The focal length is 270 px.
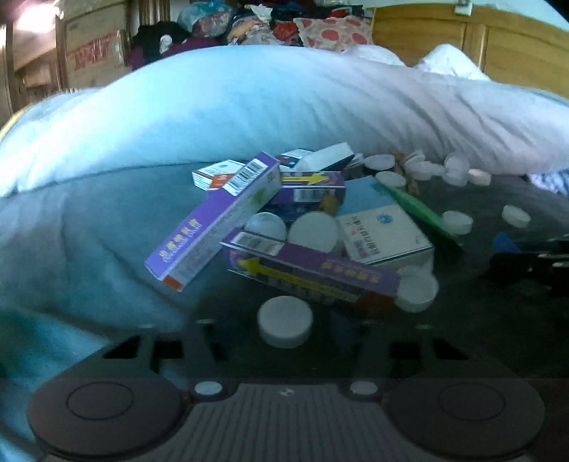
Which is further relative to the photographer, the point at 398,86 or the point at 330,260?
the point at 398,86

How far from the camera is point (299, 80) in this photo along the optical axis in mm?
330

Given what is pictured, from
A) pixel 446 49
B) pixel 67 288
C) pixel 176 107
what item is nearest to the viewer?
pixel 67 288

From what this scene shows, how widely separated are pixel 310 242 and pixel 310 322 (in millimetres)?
55

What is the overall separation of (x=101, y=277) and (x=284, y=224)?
0.511 feet

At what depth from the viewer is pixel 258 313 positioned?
5.60 inches

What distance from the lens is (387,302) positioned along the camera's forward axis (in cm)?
13.4

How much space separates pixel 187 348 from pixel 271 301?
0.071m

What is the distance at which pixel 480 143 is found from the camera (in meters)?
0.331

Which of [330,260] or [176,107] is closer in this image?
[330,260]

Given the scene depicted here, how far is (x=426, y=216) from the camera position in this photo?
20.9 cm

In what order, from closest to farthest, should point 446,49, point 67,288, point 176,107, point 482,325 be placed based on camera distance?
point 482,325 → point 67,288 → point 176,107 → point 446,49

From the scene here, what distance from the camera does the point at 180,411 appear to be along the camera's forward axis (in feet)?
0.159

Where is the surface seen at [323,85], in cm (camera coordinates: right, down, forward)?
(5.0, -23.6, 33.1)

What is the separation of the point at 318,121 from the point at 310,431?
36.2cm

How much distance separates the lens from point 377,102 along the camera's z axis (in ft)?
1.089

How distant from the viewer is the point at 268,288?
0.165 metres

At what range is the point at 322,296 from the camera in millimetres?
150

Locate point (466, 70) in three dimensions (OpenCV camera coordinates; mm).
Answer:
(456, -456, 449)

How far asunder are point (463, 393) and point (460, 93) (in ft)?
1.727

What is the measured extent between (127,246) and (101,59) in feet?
5.091

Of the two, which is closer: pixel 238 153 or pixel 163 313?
pixel 163 313

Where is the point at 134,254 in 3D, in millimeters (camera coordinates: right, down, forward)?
(-132, 6, 200)
